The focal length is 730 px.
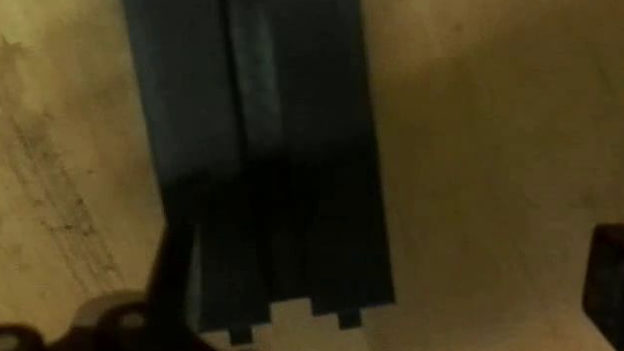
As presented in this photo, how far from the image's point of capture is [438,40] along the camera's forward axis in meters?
0.270

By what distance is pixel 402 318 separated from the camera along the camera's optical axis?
303 mm

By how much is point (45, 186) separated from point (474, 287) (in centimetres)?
17.5

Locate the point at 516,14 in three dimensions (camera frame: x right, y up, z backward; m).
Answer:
(0.074, 0.059, -0.269)

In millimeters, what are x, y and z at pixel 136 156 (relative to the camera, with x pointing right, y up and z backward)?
(-68, 7, -276)

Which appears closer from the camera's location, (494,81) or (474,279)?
(494,81)

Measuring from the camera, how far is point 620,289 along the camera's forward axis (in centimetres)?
15.2

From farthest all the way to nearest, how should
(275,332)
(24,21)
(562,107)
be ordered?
(275,332) > (562,107) > (24,21)

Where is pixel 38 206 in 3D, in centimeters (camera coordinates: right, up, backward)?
(-10.8, -1.2, -27.9)

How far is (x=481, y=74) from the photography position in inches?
10.82

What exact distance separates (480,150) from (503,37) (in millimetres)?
44

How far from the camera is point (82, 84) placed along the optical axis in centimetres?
26.6

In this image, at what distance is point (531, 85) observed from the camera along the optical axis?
27.7cm

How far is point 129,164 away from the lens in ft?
0.908

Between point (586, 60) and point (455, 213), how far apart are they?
2.94 inches

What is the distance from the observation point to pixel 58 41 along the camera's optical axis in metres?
0.261

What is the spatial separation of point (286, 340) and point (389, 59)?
4.80 inches

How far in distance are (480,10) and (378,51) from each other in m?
0.039

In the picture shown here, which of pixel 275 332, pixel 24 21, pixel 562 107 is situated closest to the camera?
pixel 24 21

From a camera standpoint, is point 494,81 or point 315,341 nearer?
point 494,81

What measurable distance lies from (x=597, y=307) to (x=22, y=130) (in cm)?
20.8

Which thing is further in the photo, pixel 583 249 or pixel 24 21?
pixel 583 249

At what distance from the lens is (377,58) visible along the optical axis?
271 millimetres
